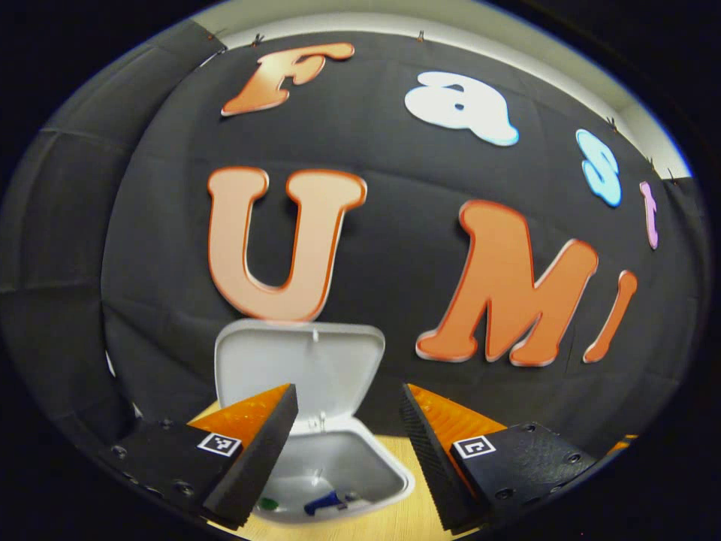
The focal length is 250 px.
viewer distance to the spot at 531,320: 39 centimetres
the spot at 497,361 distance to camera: 41 centimetres
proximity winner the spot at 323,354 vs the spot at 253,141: the spot at 323,354
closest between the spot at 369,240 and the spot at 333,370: the spot at 333,370
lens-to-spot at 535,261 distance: 37 centimetres
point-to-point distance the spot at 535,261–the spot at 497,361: 24 centimetres
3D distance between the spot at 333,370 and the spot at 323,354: 4 centimetres
